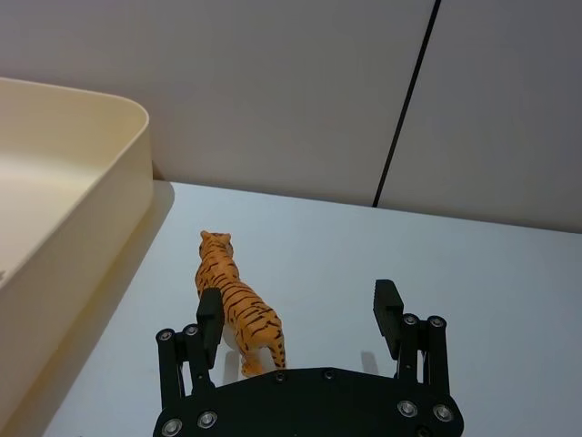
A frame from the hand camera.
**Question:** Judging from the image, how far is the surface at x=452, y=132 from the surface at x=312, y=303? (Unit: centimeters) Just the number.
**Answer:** 17.9

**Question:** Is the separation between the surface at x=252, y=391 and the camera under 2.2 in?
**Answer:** no

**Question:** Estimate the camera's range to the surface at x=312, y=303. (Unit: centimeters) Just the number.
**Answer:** 26.3

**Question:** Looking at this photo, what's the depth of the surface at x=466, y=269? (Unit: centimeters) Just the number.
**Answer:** 30.5

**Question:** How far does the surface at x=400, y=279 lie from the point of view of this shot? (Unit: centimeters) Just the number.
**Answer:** 29.1

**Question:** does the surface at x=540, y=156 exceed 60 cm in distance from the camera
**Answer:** no

